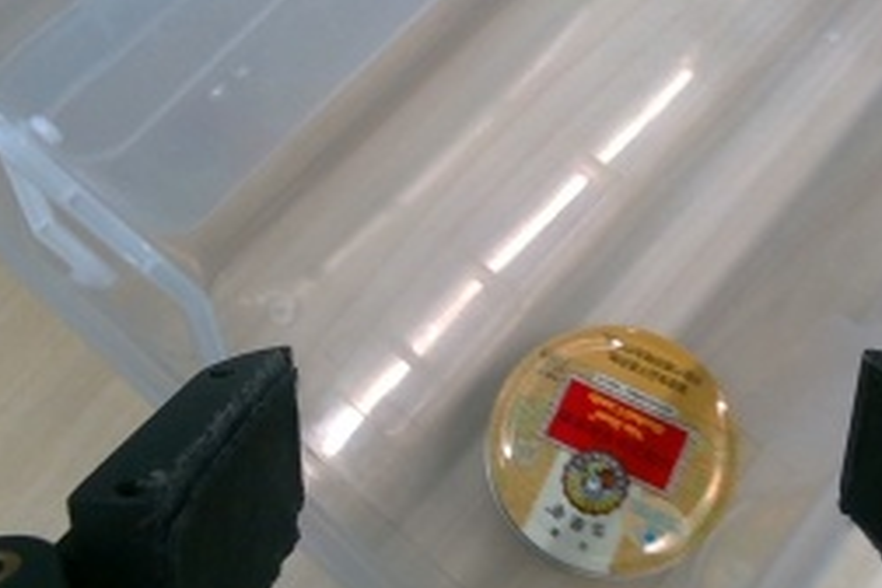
**Not the length, the width: how wide is the round tin? Use centimeters.**
To fit around the round tin, the fingers should spread 6.9cm.

